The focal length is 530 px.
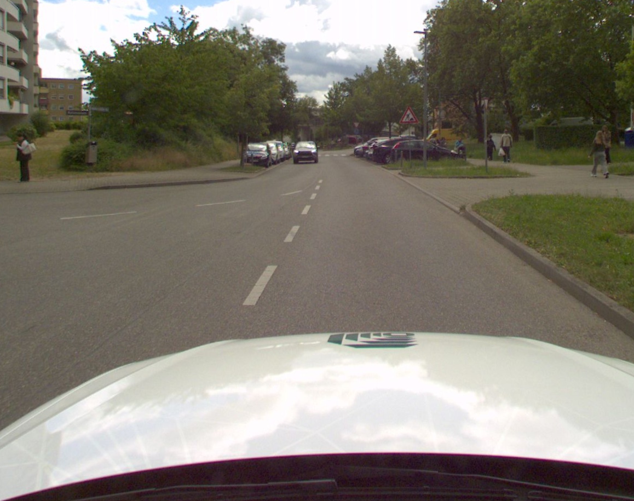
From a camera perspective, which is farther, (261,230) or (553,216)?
(261,230)

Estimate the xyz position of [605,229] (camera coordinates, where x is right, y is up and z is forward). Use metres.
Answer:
(4.18, 0.28, 7.47)

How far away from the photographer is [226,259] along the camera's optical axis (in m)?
7.02

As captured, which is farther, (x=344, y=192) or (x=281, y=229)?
(x=344, y=192)

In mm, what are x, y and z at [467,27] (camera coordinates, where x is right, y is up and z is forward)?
(14408, 20661, 46514)

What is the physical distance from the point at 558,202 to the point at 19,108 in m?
58.5

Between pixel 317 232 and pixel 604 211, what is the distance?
487 cm

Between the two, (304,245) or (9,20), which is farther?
(9,20)

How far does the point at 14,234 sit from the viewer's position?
9518 millimetres

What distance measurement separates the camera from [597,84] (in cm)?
3279

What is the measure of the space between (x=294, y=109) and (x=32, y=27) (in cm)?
3796

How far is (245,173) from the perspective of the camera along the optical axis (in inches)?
1031

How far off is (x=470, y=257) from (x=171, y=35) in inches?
1217

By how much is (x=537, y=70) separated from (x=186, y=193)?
83.4 ft

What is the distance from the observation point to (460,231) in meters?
8.36

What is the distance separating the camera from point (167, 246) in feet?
26.4

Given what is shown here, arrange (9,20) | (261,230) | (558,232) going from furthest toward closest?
(9,20) → (261,230) → (558,232)

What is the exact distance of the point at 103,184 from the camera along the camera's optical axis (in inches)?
741

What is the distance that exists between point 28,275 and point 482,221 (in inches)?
247

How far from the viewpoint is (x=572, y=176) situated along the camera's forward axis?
17943mm

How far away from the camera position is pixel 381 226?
9011mm

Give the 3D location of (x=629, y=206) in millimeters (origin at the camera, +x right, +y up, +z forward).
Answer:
(5773, 759, 9383)

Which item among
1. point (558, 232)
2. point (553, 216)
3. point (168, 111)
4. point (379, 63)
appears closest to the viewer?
point (558, 232)
